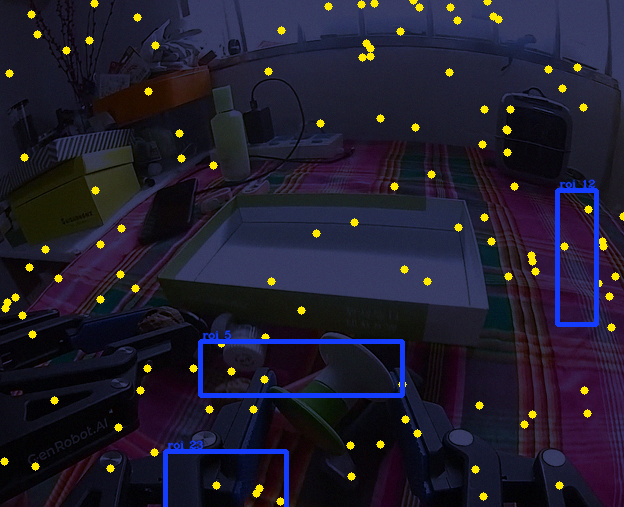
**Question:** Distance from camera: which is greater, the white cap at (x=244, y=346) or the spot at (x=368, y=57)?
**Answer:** the spot at (x=368, y=57)

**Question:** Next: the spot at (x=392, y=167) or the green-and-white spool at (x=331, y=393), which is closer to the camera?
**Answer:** the green-and-white spool at (x=331, y=393)

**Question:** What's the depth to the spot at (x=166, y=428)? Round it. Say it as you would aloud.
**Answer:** seventeen centimetres

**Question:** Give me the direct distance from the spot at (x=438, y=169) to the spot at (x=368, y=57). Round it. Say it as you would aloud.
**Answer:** thirty-two centimetres

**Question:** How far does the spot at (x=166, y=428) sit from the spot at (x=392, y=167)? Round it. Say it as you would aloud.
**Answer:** forty-four centimetres

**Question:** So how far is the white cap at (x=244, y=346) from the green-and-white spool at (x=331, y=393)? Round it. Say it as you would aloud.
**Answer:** ten centimetres

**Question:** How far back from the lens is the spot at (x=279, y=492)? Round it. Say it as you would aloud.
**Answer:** thirteen centimetres

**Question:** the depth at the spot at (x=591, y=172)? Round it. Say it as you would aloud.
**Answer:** fifty-one centimetres

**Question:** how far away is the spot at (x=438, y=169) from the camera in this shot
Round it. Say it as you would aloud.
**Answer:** forty-five centimetres

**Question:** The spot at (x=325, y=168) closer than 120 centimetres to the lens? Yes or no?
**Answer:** yes

